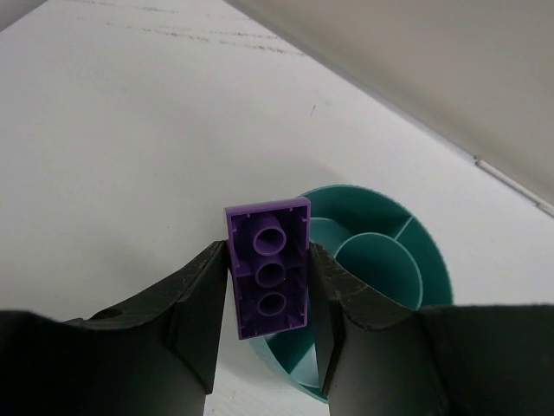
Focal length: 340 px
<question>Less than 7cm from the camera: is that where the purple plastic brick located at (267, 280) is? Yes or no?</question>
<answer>no</answer>
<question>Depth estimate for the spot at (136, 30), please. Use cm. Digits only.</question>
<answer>36.2</answer>
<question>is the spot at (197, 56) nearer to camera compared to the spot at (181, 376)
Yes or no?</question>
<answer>no</answer>
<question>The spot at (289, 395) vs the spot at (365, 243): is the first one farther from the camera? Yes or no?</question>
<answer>yes</answer>
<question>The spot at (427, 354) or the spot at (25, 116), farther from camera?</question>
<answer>spot at (25, 116)</answer>
